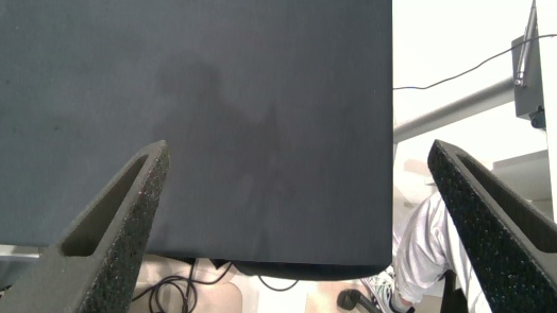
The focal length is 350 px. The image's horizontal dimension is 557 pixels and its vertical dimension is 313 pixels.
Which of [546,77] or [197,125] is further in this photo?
[546,77]

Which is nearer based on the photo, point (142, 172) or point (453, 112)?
point (142, 172)

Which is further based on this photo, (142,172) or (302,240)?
(302,240)

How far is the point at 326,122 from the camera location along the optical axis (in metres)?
0.409

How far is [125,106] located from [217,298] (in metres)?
0.881

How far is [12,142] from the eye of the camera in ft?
0.982

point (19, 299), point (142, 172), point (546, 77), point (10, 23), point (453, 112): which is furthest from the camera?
point (453, 112)

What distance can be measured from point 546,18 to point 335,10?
43.5 cm

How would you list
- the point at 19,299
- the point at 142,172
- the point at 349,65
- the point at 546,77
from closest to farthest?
1. the point at 19,299
2. the point at 142,172
3. the point at 349,65
4. the point at 546,77

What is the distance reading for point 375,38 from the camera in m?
0.458

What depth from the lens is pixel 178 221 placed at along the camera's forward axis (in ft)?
1.095

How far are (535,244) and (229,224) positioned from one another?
289 mm

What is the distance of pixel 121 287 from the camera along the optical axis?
84mm

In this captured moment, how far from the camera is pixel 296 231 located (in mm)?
371

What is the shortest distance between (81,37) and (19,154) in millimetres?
127

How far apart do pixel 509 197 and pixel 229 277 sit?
3.556 feet

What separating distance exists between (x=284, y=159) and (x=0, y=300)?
0.325 m

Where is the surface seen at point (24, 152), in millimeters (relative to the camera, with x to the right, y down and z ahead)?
(-228, -4, 301)

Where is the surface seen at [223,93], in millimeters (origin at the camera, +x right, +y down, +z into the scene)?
(-60, -68, 374)

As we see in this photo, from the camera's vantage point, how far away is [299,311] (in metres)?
1.140

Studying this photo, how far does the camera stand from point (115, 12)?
353mm

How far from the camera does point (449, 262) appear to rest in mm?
881

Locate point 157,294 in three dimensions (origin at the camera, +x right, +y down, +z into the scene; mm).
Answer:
(-362, 414, 1007)
